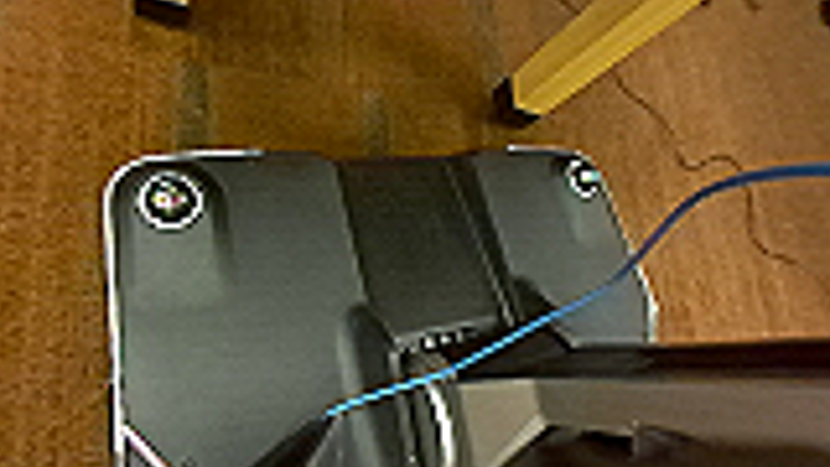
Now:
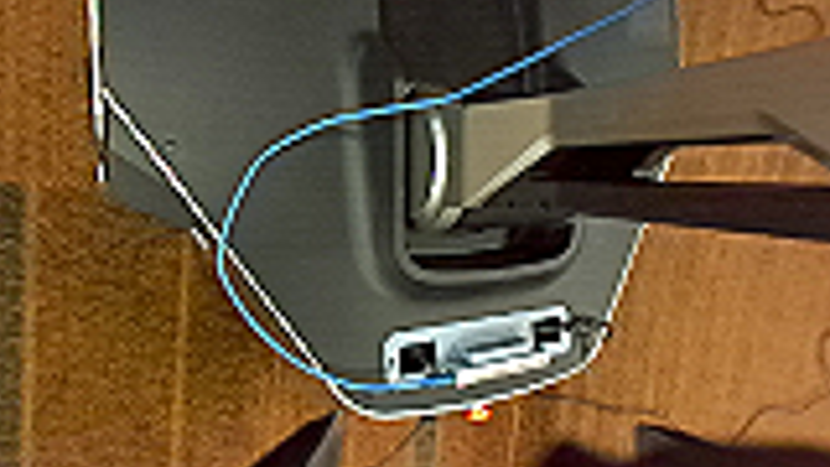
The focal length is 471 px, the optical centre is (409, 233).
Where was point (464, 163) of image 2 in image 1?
[468, 437]
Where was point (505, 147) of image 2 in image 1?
[504, 424]
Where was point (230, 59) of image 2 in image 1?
[239, 367]
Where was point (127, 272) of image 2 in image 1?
out of view
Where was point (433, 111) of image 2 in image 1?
[431, 386]
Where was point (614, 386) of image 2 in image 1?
out of view
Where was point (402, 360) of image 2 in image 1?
out of view
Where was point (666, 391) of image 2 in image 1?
out of view
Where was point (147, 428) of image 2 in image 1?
out of view
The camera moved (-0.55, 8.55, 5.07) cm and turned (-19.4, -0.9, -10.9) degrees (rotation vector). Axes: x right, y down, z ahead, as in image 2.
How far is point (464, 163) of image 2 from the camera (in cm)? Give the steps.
In image 1: (468, 437)
Lens distortion: small
With the camera's turn undone = (468, 437) rotated by (19.4, 0.9, 10.9) degrees = (448, 274)
Shift in y = 274 - 163 = 111 px
Pixels from centre = 274 - 233 = 41 px
Depth = (focal length × move down - pixels from centre × move ahead) / shift = (471 × 8.55 - 41 × 5.07) / 111 = (4027.05 - 207.87) / 111 = 3819.18 / 111 = 34.4 cm
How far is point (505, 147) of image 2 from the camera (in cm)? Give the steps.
In image 1: (504, 424)
Lens distortion: small
With the camera's turn undone = (504, 424) rotated by (19.4, 0.9, 10.9) degrees = (484, 270)
Shift in y = 270 - 147 = 123 px
Pixels from centre = 270 - 233 = 37 px
Depth = (focal length × move down - pixels from centre × move ahead) / shift = (471 × 8.55 - 37 × 5.07) / 123 = (4027.05 - 187.59) / 123 = 3839.46 / 123 = 31.2 cm
